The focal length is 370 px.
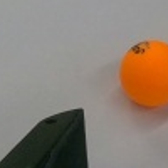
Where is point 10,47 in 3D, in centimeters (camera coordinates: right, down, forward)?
(-4.8, -2.4, 27.3)

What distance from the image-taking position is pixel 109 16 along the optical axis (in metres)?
0.29

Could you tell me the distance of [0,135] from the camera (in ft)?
0.74

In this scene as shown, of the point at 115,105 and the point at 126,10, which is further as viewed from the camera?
the point at 126,10

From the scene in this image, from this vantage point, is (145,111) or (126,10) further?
(126,10)

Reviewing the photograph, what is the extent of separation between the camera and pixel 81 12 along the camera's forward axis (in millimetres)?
295

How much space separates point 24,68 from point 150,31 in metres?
0.10

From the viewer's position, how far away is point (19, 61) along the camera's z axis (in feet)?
0.87

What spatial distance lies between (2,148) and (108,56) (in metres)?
0.10

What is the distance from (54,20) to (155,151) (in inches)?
5.19

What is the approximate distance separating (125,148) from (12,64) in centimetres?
9.8

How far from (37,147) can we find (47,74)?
0.572ft

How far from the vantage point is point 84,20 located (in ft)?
0.95

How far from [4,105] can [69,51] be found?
2.35 inches

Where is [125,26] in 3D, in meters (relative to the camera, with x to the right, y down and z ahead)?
(0.032, -0.044, 0.284)

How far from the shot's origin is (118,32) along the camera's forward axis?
0.28 m

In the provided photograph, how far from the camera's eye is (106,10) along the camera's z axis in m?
0.30

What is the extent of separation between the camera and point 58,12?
0.29 meters

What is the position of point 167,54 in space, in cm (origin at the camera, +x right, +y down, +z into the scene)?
(4.8, -1.7, 21.2)

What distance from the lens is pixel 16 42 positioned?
0.906ft
